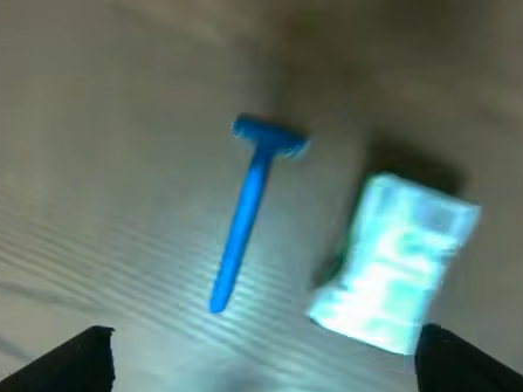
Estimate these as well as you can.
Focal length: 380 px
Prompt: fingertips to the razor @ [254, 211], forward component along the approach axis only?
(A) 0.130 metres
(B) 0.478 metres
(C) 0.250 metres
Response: A

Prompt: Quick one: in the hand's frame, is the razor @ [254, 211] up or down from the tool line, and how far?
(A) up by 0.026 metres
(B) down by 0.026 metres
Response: B

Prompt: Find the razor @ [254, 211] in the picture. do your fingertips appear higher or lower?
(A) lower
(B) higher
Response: A

